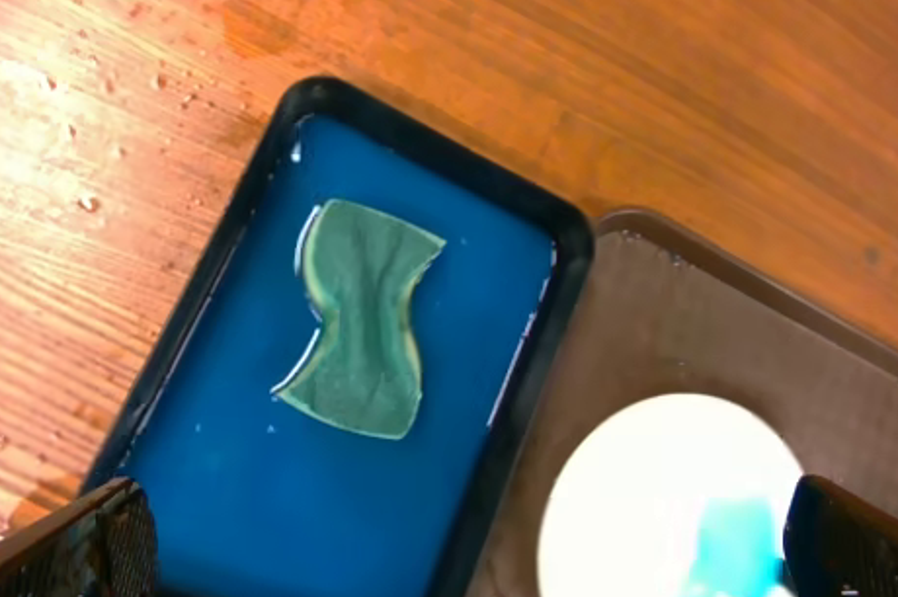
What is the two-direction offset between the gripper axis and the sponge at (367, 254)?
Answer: Left: 5 cm; down: 5 cm.
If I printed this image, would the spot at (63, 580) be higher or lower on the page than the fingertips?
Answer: Lower.
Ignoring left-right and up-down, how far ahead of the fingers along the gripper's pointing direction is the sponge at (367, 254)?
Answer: 23 cm.
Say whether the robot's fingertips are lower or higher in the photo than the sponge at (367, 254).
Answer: Lower.
